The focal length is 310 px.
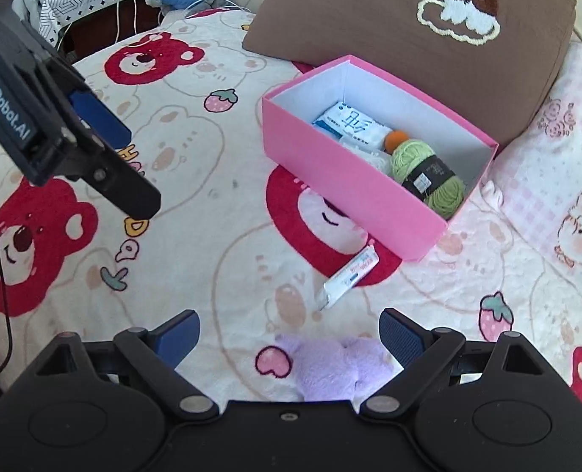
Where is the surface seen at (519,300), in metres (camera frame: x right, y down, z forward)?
(0.332, 0.092, 0.364)

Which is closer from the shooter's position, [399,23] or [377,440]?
[377,440]

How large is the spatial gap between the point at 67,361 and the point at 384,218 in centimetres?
35.5

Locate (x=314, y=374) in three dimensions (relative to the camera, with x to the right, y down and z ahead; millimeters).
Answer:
(23, 133, 280)

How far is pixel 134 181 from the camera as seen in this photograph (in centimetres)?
12.8

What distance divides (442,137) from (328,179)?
0.212 m

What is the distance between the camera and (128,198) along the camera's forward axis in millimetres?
129

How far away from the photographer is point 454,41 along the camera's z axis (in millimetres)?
407

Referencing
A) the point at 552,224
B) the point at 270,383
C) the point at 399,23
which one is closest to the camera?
the point at 270,383

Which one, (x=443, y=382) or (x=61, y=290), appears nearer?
(x=443, y=382)

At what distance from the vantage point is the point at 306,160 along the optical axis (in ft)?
1.349

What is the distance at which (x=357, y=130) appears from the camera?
0.492 m

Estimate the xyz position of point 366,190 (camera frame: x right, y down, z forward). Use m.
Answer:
(0.088, -0.054, 0.363)

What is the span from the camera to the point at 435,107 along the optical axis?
41.8 centimetres

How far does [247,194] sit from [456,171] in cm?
33.8

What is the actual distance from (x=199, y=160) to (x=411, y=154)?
31.0 centimetres

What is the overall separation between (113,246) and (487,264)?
0.521m

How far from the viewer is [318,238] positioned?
405 mm

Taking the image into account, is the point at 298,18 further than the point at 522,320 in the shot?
Yes

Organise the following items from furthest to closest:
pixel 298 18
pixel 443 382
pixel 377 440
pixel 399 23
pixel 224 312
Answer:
pixel 298 18 > pixel 399 23 > pixel 224 312 > pixel 443 382 > pixel 377 440

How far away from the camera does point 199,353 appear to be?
1.013ft

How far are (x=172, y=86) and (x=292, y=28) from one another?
0.914ft

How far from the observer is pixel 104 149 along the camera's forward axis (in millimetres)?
108
